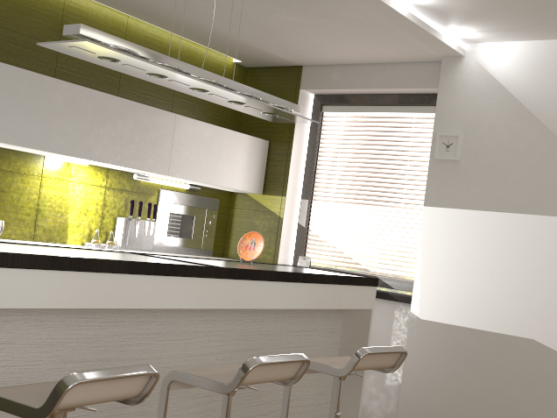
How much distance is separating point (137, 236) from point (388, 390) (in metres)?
2.06

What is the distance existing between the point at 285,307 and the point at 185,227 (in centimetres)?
212

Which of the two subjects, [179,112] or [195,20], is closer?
[195,20]

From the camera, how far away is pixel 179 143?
17.9 feet

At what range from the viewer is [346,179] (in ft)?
19.7

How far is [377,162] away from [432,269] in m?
1.07

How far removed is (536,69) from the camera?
4887 mm

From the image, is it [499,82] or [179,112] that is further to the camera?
[179,112]

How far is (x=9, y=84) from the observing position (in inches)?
172

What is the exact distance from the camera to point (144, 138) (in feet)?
17.0

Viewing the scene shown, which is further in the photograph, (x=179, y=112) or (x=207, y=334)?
(x=179, y=112)

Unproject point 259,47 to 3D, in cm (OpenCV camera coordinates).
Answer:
(-14, -118, 573)

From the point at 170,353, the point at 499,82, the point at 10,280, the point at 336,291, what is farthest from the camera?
the point at 499,82

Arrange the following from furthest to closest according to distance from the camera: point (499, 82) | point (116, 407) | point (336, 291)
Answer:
point (499, 82)
point (336, 291)
point (116, 407)

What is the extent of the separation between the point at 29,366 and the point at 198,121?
2818mm

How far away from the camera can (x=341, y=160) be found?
6058 millimetres

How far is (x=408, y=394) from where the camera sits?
5.17m

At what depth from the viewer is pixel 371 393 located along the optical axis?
17.9 ft

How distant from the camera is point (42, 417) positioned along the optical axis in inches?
85.9

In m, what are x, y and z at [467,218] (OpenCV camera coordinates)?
(1.24, 0.06, 5.05)

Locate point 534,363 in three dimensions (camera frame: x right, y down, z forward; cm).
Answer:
(157, 94, 469)

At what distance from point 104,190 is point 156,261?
2.02m

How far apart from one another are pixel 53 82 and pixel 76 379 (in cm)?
280
